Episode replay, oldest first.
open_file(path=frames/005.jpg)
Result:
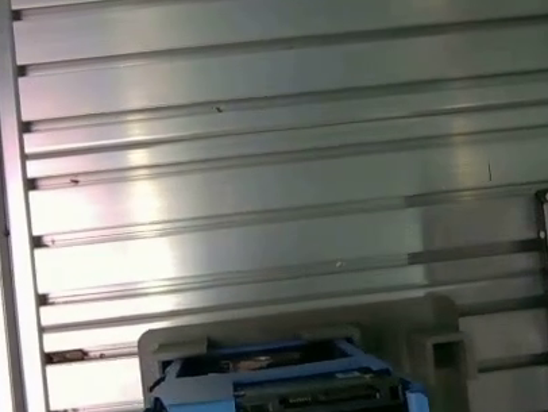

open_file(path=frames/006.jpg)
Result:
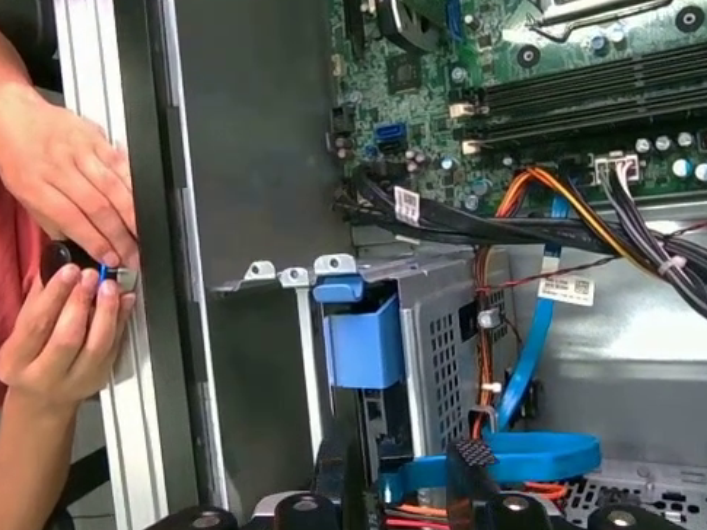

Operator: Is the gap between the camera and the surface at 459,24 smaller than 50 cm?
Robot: Yes.
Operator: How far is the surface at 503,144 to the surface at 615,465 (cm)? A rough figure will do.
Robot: 18 cm.
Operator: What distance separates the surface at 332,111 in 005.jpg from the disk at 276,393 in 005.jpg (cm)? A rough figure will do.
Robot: 22 cm.
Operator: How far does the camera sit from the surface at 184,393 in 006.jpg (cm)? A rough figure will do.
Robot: 23 cm.
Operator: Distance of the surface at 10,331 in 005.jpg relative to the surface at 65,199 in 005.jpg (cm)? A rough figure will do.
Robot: 10 cm.
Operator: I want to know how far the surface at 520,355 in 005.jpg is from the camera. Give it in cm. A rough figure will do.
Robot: 38 cm.
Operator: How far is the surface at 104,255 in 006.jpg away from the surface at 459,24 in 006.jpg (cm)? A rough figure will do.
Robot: 33 cm.
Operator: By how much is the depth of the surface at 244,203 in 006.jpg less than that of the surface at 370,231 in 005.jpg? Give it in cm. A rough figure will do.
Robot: 11 cm.
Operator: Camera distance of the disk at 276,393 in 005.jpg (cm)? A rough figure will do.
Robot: 22 cm.
